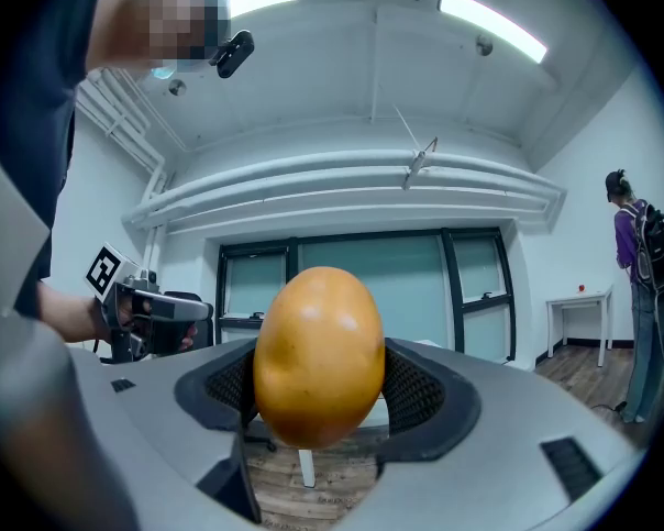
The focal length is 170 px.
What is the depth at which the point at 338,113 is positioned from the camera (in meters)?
1.620

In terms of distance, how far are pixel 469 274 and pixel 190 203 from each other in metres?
3.123

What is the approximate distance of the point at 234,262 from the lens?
1851 millimetres

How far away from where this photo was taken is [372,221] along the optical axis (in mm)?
1496

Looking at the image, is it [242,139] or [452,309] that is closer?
[452,309]

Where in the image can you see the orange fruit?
(320, 356)

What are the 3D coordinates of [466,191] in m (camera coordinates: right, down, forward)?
(1.397, -0.741, 1.360)

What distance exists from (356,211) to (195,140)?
2553 millimetres

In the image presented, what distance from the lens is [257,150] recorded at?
168.1 cm

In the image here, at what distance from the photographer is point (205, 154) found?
1.755 meters

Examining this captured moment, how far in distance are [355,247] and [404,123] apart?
69.26 inches

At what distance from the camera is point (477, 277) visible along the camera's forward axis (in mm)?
1649

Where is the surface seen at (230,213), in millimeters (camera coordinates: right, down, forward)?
(-1078, -544, 1535)

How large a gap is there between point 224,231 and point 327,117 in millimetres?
1877

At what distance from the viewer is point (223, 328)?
1673 mm

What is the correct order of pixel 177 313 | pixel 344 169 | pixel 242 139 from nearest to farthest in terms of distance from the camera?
pixel 177 313, pixel 344 169, pixel 242 139

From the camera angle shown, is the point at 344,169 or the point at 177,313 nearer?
the point at 177,313

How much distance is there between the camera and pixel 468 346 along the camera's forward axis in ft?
4.977
